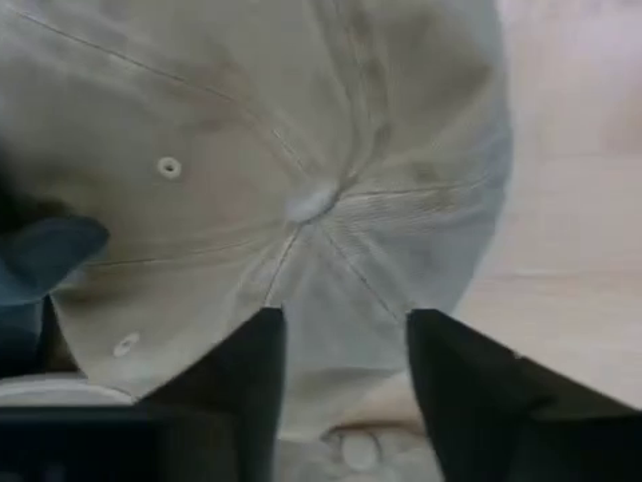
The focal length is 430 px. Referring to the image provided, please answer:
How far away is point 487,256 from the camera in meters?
0.175

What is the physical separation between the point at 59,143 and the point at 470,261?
0.489ft

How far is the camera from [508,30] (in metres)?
0.154

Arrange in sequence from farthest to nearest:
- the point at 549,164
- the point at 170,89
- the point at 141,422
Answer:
the point at 549,164 > the point at 170,89 > the point at 141,422

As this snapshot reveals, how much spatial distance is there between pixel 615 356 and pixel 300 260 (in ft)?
0.453

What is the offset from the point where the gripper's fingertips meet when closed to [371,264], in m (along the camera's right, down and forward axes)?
(0.011, -0.011, 0.044)

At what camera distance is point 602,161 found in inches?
6.41

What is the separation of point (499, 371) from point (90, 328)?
154mm

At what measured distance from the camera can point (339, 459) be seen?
18.5 centimetres

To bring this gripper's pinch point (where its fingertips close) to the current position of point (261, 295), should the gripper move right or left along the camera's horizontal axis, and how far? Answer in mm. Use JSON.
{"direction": "left", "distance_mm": 29}

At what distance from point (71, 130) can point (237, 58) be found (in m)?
0.063

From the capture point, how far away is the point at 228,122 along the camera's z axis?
14.4cm

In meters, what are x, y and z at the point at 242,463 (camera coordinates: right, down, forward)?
(-0.012, 0.033, 0.063)

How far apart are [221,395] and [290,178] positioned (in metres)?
0.097

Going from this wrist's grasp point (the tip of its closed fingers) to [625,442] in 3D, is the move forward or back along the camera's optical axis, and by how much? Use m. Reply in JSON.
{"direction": "back", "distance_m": 0.066}

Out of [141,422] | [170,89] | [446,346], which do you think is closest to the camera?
[141,422]

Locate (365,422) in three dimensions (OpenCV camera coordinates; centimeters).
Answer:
(1.9, 7.9, 18.8)

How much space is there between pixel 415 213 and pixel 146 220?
96 millimetres

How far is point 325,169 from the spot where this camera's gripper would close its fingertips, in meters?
0.056

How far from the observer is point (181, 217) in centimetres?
15.5

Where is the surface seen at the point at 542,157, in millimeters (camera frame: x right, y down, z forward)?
(82, -31, 164)

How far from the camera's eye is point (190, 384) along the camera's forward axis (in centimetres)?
6.3

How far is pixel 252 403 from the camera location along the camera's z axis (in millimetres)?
66

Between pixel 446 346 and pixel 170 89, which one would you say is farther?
pixel 170 89

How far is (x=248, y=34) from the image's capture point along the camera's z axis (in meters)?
0.136

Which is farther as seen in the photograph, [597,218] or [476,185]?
[597,218]
